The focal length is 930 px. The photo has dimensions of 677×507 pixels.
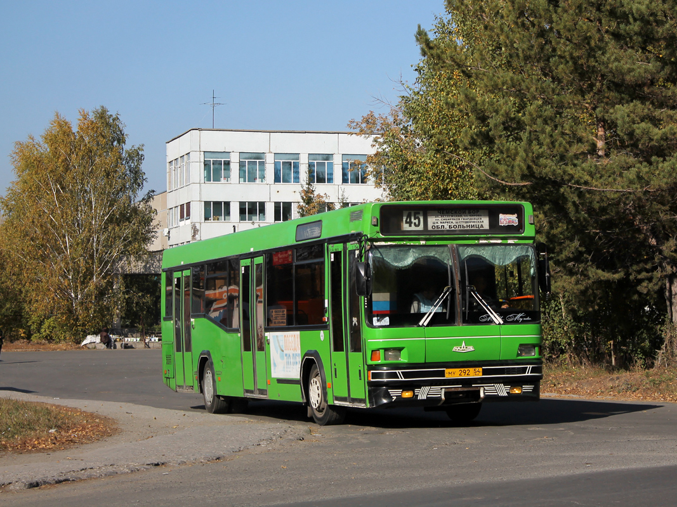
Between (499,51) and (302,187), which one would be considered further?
(302,187)

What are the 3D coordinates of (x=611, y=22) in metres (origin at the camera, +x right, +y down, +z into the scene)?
(5.88, -4.97, 19.91)

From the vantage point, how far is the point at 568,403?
17869 millimetres

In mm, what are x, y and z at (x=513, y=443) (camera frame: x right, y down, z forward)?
(2145, 2335, 11365)

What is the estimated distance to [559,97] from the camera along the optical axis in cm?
2052

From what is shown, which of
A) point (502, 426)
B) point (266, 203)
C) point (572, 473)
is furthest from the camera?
point (266, 203)

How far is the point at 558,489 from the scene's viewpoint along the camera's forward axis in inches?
316

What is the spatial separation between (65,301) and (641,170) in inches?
1857

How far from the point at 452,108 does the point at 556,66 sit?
8.28 feet

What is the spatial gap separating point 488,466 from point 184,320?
1124 cm

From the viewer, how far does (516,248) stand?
13.3 metres

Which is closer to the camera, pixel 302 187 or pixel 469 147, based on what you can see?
pixel 469 147

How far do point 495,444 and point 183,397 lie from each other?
13.5 metres

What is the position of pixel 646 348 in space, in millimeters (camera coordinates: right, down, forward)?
(7624, 2350, 22955)

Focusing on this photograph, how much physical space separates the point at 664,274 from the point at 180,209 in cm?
5618

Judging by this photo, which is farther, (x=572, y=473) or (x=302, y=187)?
(x=302, y=187)

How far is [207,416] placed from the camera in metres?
16.8

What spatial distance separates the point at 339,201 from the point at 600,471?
60265mm

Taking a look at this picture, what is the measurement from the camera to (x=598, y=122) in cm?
2074

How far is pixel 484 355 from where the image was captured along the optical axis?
42.2ft

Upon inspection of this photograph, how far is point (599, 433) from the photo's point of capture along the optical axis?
40.4 ft

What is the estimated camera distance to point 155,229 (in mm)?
75500

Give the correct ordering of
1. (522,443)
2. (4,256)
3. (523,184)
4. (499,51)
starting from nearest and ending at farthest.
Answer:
1. (522,443)
2. (523,184)
3. (499,51)
4. (4,256)
